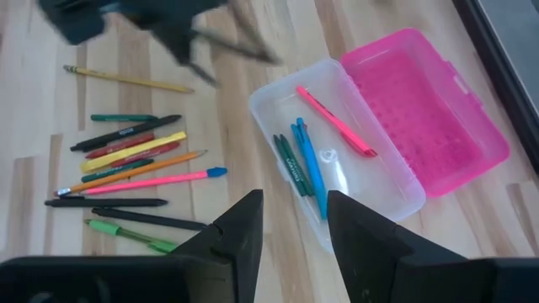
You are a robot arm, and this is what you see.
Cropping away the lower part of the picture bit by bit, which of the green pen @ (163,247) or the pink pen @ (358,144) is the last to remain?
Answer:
The pink pen
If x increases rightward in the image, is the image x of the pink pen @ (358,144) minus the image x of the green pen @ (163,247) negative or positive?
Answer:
Positive
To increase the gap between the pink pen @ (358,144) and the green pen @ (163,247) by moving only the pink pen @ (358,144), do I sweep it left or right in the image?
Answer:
Right
